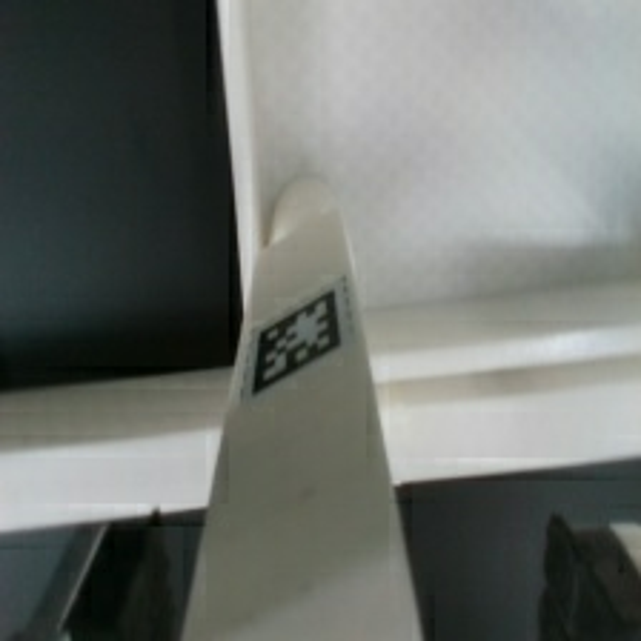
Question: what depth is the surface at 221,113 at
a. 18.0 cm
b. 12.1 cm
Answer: a

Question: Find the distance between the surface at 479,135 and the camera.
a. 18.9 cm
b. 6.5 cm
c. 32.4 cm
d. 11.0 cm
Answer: a

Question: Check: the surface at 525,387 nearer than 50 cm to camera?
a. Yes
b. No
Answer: a

